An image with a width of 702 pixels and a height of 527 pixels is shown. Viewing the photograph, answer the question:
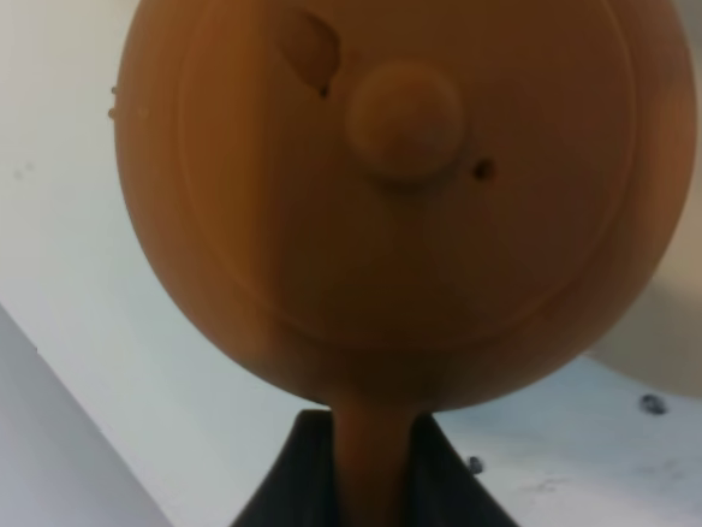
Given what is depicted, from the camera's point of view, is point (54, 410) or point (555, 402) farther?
point (54, 410)

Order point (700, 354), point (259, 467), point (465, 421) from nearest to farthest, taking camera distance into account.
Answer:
point (700, 354) < point (465, 421) < point (259, 467)

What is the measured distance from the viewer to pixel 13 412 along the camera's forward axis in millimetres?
397

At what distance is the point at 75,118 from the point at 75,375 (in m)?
0.159

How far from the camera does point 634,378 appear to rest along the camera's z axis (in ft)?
0.759

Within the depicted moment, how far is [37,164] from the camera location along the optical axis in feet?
1.065

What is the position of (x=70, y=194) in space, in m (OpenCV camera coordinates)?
(-0.124, -0.031, 0.324)

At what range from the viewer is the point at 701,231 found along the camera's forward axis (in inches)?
7.68

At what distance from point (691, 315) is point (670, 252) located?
0.021 meters

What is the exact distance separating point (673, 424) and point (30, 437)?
32.7 cm

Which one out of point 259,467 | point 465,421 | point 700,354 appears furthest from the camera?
point 259,467

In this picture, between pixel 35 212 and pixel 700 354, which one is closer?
pixel 700 354

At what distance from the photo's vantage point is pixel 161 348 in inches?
13.80

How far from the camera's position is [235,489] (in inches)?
15.06

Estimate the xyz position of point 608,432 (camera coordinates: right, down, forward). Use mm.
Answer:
(86, 56, 248)

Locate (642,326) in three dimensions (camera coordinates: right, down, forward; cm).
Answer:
(8.6, 1.9, 22.0)

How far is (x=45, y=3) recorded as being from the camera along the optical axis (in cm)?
27.2

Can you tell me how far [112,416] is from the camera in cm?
40.1

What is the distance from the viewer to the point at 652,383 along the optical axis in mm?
228

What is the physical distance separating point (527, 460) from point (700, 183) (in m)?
0.128

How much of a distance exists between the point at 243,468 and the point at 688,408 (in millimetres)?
219

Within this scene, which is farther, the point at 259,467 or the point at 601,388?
the point at 259,467

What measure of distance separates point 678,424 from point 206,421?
8.64 inches
